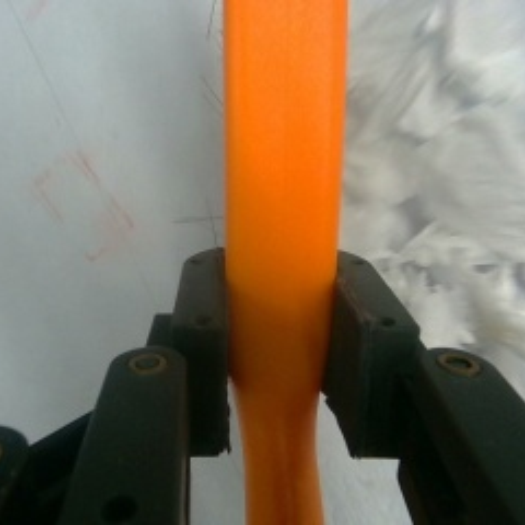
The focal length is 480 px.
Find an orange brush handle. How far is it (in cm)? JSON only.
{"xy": [285, 33], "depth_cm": 7.7}
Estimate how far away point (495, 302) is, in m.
0.179
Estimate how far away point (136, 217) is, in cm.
19.7
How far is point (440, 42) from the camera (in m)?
0.193
